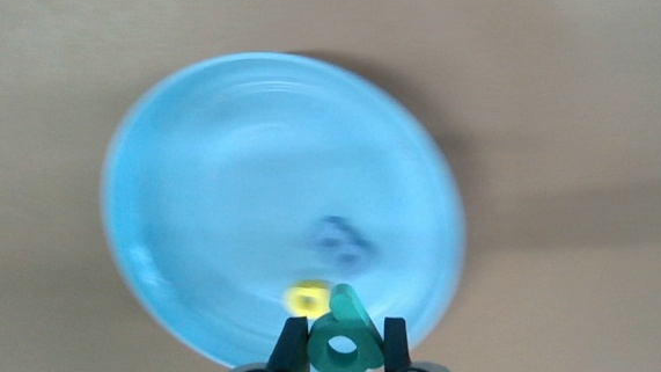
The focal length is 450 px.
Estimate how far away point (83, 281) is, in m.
0.302
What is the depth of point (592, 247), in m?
0.253
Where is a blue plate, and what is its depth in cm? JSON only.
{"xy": [263, 173], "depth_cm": 25.7}
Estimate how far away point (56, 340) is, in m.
0.323
